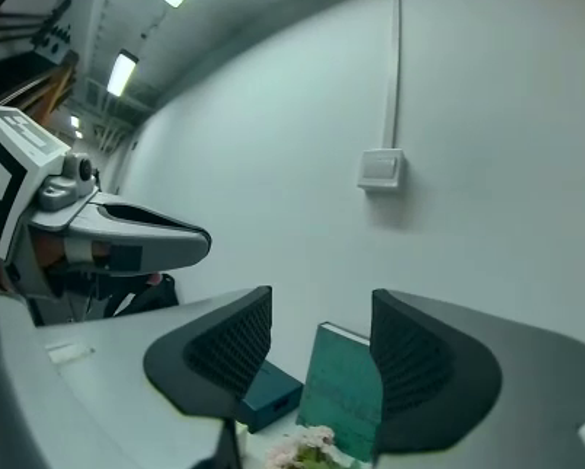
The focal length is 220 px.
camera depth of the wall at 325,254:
50cm
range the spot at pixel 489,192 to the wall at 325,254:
36cm
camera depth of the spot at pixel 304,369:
50cm
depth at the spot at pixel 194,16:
115cm
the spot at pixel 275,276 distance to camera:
59cm
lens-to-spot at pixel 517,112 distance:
25cm
